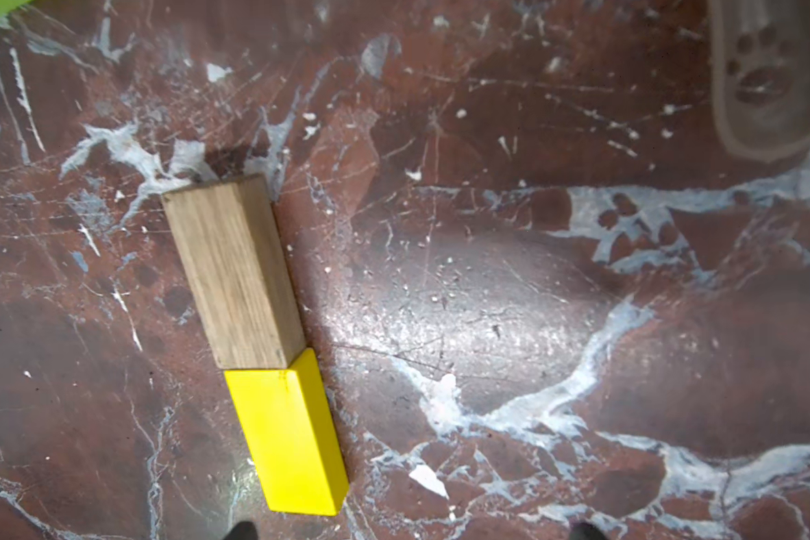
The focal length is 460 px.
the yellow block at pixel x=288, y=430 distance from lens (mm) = 166
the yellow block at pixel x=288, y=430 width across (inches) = 1.3
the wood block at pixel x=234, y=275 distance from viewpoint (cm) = 14.8
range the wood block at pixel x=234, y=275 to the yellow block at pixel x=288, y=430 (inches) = 2.2
